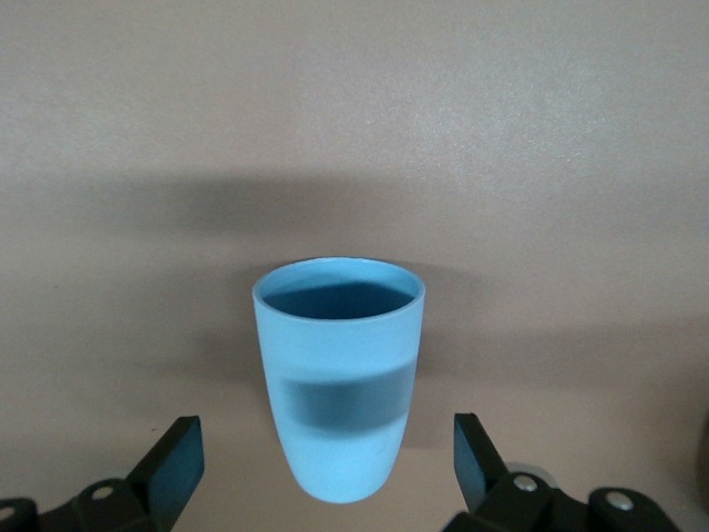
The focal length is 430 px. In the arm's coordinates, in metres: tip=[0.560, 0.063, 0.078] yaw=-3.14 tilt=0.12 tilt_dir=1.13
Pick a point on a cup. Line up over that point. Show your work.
Cup: at (346, 405)
Where the gripper would land: (332, 403)
Error right in the image ≈ 0.006 m
Error up in the image ≈ -0.001 m
Image right, in the arm's axes = (cos(yaw), sin(yaw)) = (cos(-3.14), sin(-3.14)) = (-1.000, -0.002)
Image up, in the arm's axes = (-sin(yaw), cos(yaw)) = (0.002, -1.000)
Move = error right * image right + error up * image up = 0.006 * (-1.000, -0.002) + (-0.001) * (0.002, -1.000) = (-0.006, 0.001) m
Target = tip + move = (0.560, 0.063) + (-0.006, 0.001) = (0.554, 0.064) m
Length of the move = sqrt((-0.006)^2 + 0.001^2) = 0.006 m
Lined up to begin with (within 0.02 m)? 0.006 < 0.02, so yes
